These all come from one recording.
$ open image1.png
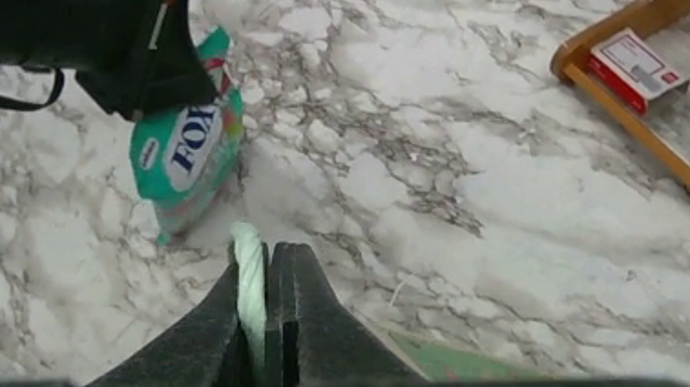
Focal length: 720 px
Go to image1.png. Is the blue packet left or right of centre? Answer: Left.
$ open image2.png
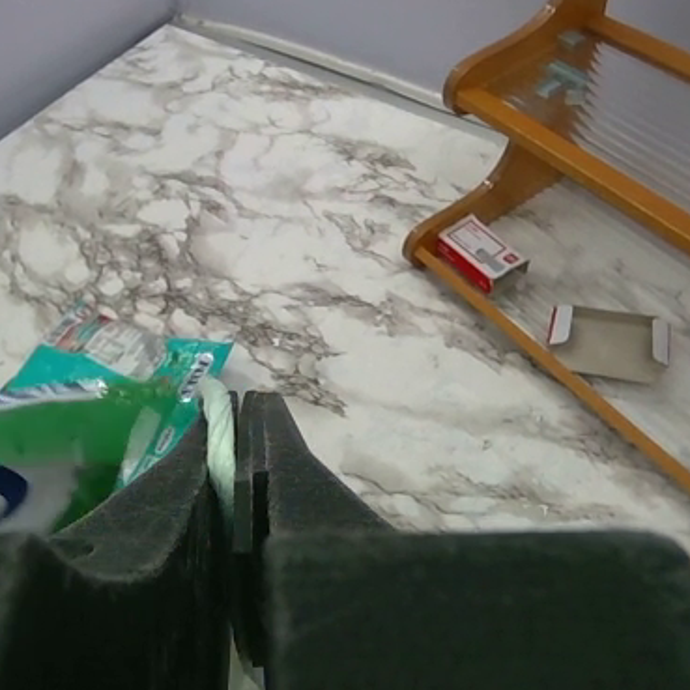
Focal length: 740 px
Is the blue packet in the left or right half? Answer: Left.
